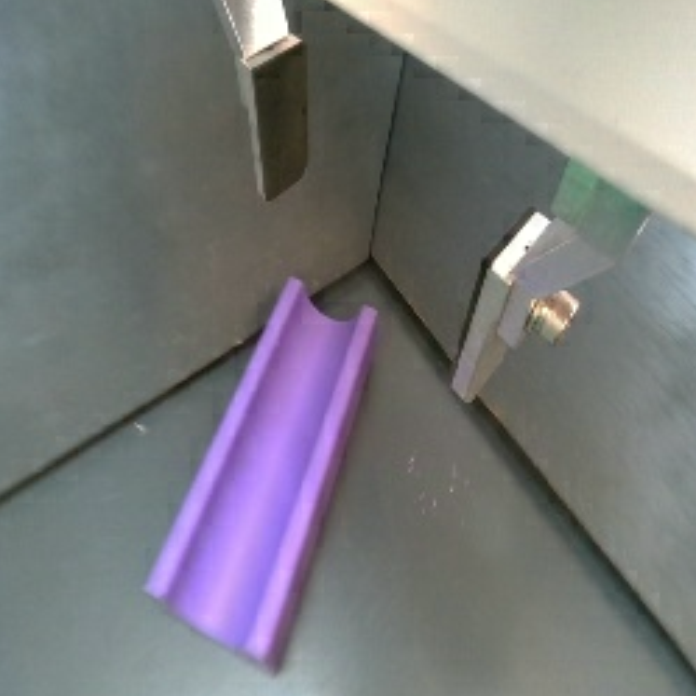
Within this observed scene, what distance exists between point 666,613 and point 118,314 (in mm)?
304

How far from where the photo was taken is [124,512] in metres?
0.23

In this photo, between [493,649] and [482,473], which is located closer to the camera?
[493,649]

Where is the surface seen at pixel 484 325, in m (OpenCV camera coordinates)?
(0.036, -0.004, 0.117)

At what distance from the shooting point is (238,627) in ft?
0.64

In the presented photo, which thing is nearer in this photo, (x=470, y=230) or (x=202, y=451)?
(x=202, y=451)

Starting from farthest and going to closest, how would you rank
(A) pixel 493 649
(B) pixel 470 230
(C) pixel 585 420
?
(B) pixel 470 230
(C) pixel 585 420
(A) pixel 493 649

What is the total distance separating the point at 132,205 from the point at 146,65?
0.194 feet

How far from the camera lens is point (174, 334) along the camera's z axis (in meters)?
0.26

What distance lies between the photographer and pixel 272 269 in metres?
0.28

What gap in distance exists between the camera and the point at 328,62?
288 mm

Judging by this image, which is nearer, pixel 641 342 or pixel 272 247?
pixel 641 342

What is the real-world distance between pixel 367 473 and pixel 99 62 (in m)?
0.22

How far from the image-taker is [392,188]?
0.31 meters

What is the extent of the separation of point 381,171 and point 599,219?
0.780 feet

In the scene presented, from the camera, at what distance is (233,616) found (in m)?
0.20

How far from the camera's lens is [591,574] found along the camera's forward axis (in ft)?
0.75

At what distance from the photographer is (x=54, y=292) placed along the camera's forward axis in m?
0.23

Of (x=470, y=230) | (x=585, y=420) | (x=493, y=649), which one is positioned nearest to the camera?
(x=493, y=649)

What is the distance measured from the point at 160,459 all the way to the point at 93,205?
0.370ft

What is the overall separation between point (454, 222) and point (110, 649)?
260 mm

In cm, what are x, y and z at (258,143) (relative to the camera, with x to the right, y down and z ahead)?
(-3.1, -5.3, 15.2)

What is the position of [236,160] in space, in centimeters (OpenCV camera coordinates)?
(-6.9, -8.7, 26.8)
